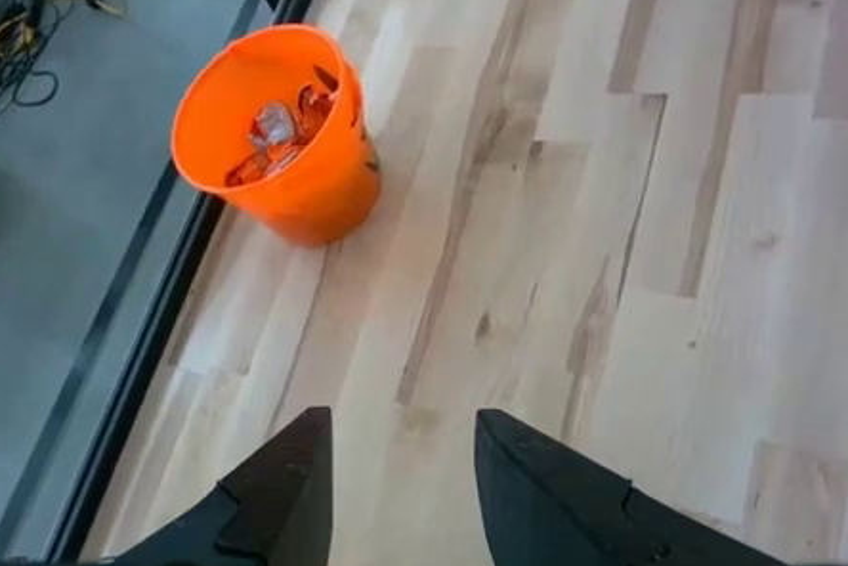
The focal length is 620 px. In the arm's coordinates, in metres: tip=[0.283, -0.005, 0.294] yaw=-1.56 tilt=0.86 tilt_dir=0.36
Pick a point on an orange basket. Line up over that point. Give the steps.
Orange basket: pixel (277, 132)
Going straight down, the gripper lands at: (561, 562)
Error right in the image ≈ -0.164 m
Error up in the image ≈ 0.319 m
Image right, in the arm's axes = (cos(yaw), sin(yaw)) = (cos(-1.56), sin(-1.56)) = (0.011, -1.000)
Image up, in the arm's axes = (-sin(yaw), cos(yaw)) = (1.000, 0.011)
Move = error right × image right + error up × image up = -0.164 × (0.011, -1.000) + 0.319 × (1.000, 0.011) = (0.317, 0.168) m
Target = tip + move = (0.283, -0.005) + (0.317, 0.168) = (0.600, 0.163) m
Length of the move = √(0.317² + 0.168²) = 0.359 m
Lined up already (within 0.02 m)? 0.359 ≥ 0.02, so no
